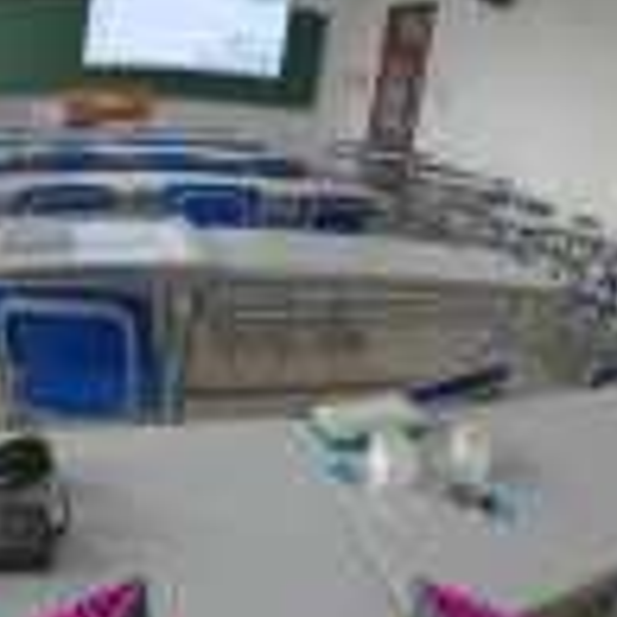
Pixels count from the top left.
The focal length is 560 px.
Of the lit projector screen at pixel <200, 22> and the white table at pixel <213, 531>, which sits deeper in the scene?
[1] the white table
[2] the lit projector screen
2
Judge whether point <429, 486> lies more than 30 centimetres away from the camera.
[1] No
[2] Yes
2
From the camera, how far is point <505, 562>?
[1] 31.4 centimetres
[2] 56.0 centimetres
2
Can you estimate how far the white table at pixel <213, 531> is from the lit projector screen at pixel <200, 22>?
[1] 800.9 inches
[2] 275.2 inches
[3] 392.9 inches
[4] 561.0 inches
2
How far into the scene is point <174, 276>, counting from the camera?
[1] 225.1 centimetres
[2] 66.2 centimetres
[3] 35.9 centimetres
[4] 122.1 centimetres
4
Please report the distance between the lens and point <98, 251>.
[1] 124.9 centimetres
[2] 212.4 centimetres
1
